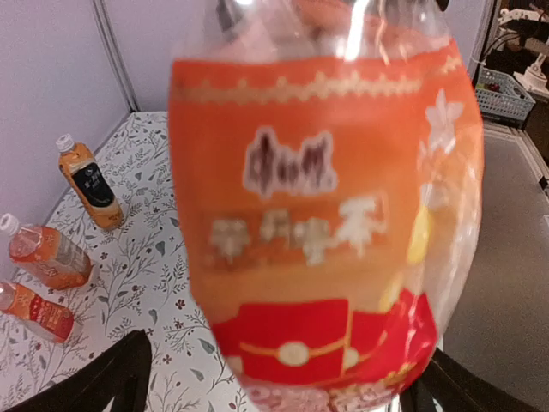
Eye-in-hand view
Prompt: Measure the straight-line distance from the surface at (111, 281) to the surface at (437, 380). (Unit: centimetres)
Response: 53.4

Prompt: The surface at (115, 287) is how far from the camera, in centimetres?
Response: 45.5

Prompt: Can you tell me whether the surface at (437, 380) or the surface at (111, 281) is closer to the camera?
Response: surface at (437, 380)

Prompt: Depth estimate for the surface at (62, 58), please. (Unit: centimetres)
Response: 55.8

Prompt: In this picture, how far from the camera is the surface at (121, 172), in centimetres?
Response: 65.7

